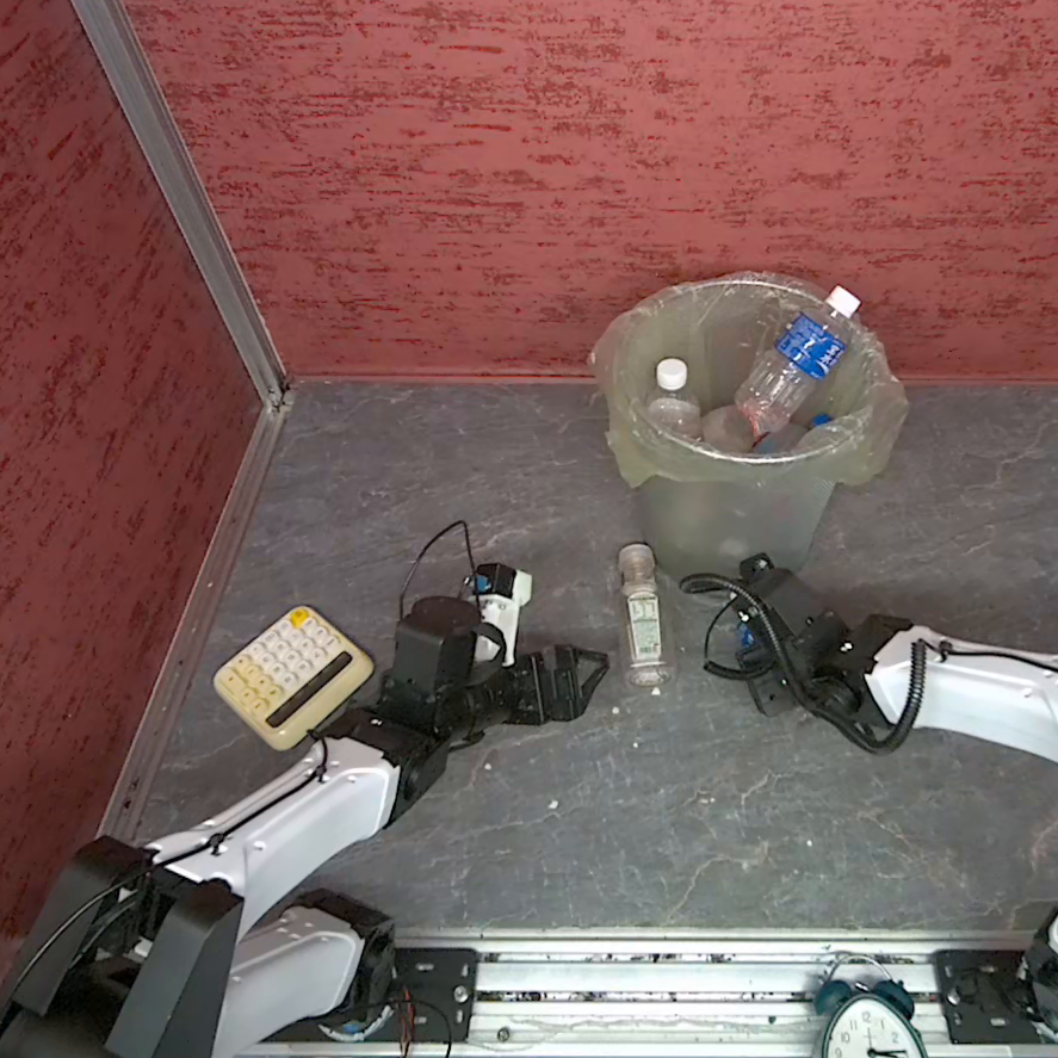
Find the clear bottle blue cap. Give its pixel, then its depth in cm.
(775, 446), 94.4 cm
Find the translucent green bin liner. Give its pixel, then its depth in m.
(706, 382), 1.030 m
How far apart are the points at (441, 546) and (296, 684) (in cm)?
23.0
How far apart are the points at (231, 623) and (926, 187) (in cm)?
96.2
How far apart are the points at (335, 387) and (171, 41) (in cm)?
47.9
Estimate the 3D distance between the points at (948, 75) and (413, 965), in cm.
101.5
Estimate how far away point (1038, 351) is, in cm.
122.5
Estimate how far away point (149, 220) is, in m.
0.984
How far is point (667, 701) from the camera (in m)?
0.937
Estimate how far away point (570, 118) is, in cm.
94.9
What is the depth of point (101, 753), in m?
0.912
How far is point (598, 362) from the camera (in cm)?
86.9
